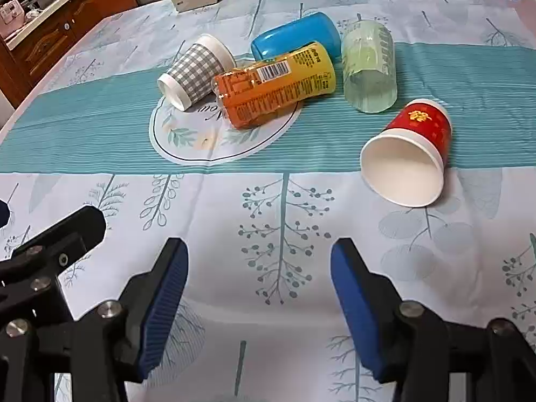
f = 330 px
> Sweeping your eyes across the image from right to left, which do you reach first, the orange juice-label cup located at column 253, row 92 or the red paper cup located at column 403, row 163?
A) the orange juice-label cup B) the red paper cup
B
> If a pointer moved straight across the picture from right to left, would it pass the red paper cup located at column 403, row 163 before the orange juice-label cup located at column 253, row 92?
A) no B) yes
B
